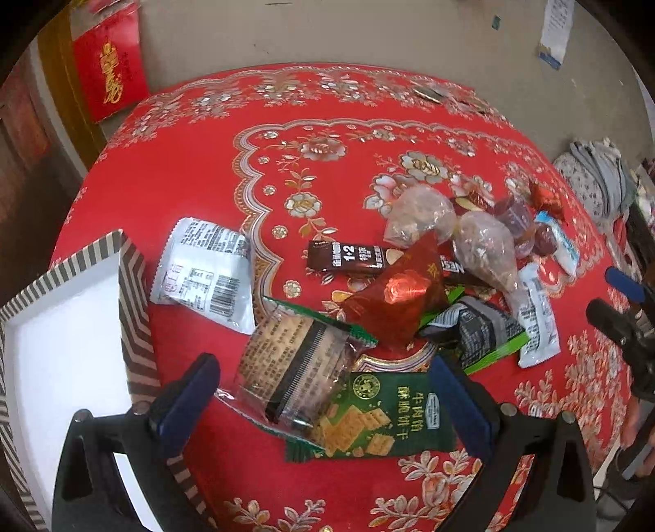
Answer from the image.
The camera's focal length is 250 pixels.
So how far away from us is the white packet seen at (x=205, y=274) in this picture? The camera is 13.2 centimeters from the white packet seen at (x=205, y=274).
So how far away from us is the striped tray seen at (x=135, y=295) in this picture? The camera is 12.0 centimeters from the striped tray seen at (x=135, y=295).
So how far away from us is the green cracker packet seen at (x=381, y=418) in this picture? The camera is 11.3 centimeters from the green cracker packet seen at (x=381, y=418).
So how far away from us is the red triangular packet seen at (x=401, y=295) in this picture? The camera is 11.5 centimeters from the red triangular packet seen at (x=401, y=295).
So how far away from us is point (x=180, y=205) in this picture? The camera is 17.8 centimeters from point (x=180, y=205).
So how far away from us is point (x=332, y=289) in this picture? The camera is 15.6 centimeters from point (x=332, y=289).
